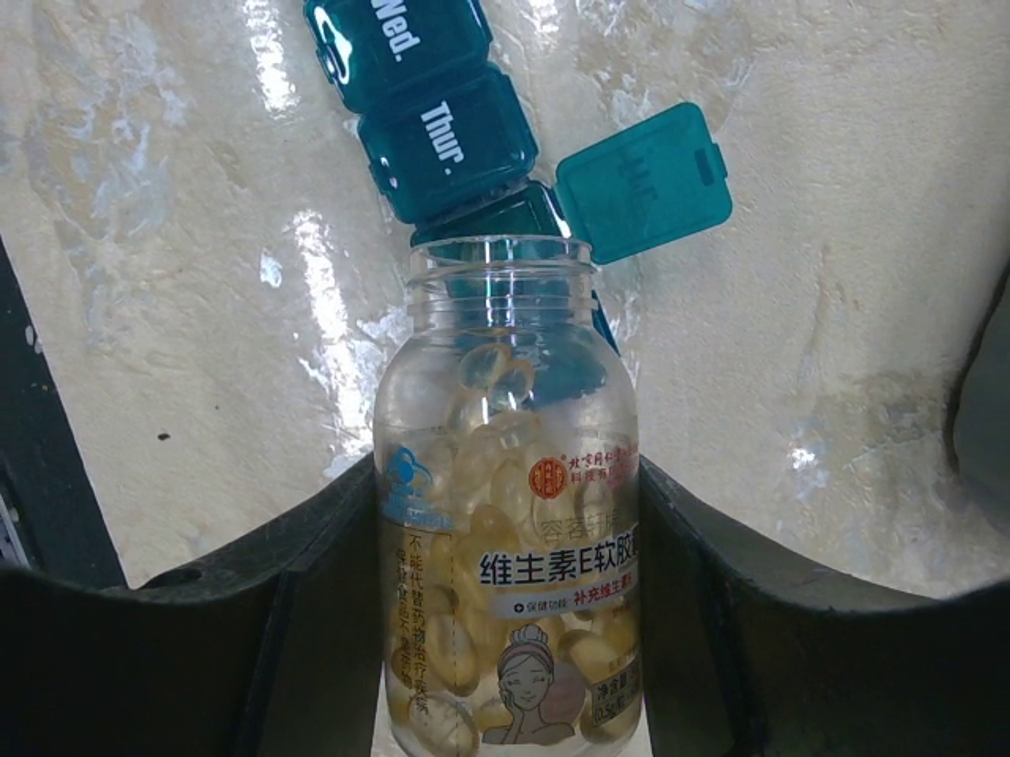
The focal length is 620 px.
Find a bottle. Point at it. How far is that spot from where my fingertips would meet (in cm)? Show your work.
Where the fingertips would meet: pixel (511, 462), depth ≈ 14.9 cm
Bottle: pixel (507, 417), depth ≈ 9.9 cm
Forward = object depth - fingertip depth = 9.9 - 14.9 = -5.0 cm
Right of the fingertips ≈ 0.0 cm
Down from the fingertips ≈ -1.3 cm
Total distance = √(forward² + right² + down²) = √((-5.0)² + 0.0² + (-1.3)²) = 5.2 cm
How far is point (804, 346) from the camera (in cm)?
19.4
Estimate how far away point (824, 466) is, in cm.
20.4
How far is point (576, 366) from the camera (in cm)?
10.6
